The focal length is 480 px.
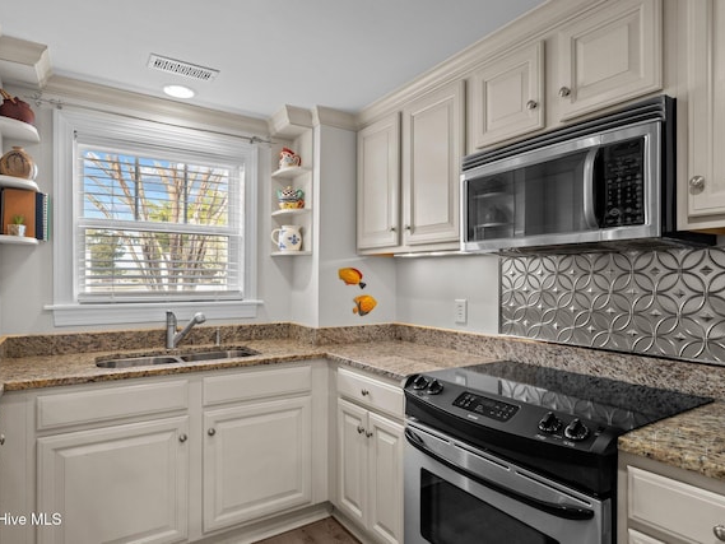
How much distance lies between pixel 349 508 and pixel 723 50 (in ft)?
7.41

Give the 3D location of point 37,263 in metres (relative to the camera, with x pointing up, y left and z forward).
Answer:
(0.04, 1.61, 2.33)

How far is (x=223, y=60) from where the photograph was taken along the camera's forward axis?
2144 mm

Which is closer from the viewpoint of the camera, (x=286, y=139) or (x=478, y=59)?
(x=478, y=59)

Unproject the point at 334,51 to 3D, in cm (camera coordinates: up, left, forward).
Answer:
(96, 12, 208)

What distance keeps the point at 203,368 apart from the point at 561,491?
1.50 metres

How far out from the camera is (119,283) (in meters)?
2.57

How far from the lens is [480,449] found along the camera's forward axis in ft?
5.03

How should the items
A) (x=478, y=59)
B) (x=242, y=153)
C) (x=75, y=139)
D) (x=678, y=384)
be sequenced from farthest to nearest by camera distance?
(x=242, y=153) → (x=75, y=139) → (x=478, y=59) → (x=678, y=384)

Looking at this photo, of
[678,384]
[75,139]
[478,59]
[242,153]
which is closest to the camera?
[678,384]

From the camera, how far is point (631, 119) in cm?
146

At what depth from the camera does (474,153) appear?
2.05 meters

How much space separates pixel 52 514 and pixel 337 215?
192cm

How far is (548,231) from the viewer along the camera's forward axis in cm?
168

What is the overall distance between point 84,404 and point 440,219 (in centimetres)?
171

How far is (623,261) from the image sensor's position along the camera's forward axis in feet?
5.99

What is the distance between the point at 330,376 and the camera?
2.46 meters

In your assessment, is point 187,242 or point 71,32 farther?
point 187,242

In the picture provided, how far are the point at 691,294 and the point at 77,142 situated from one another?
2832mm

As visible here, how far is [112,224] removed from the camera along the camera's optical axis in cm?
254

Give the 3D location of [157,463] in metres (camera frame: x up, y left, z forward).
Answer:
(-0.82, 0.88, 2.01)

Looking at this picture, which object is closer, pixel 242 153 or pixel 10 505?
pixel 10 505

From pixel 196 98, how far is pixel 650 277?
233 cm
